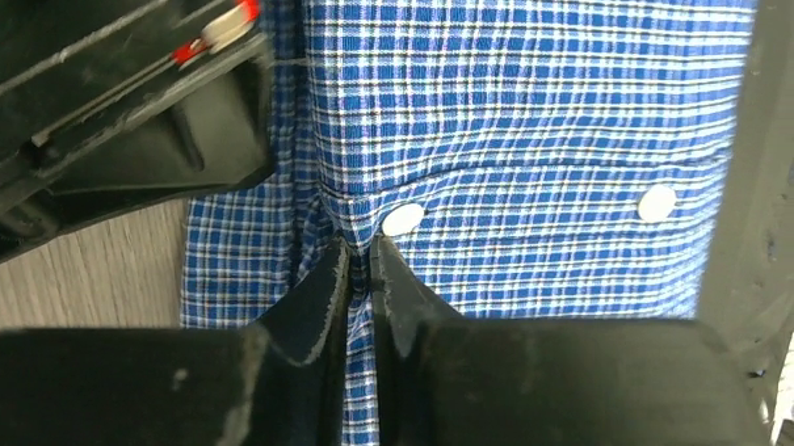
<question>If the blue checked shirt at (532, 60) were slid straight up to the top edge of the photo, would it still be in the right half?</question>
<answer>yes</answer>
<question>If a hand at the photo's centre retreats from the blue checked shirt at (532, 60), does it go right or left?</question>
<answer>left</answer>
